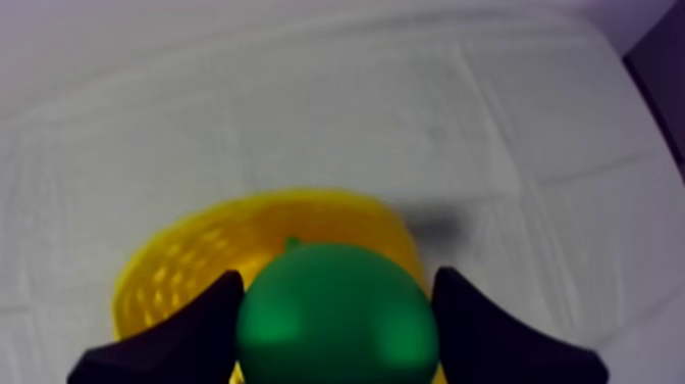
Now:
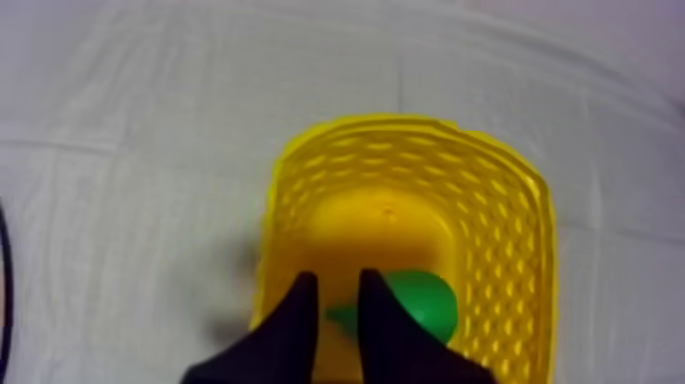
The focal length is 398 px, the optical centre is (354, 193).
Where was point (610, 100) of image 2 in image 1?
[491, 40]
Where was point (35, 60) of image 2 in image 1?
out of view
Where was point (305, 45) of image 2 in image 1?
[143, 133]
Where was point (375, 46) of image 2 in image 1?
[208, 103]
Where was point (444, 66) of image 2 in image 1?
[285, 91]
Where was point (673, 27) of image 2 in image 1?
out of view
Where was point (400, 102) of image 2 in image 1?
[247, 153]
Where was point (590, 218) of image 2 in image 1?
[502, 184]
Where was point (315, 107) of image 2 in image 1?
[169, 195]
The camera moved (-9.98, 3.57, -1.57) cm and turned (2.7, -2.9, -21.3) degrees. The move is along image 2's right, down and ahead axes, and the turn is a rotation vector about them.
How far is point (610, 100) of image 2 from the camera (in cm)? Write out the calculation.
In image 1: (491, 40)
Lens distortion: too large to triangulate
Depth by eye ≈ 40.9 cm
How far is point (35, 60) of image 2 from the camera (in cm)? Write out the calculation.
In image 1: out of view, so can't triangulate
Depth by eye ≈ 29.8 cm
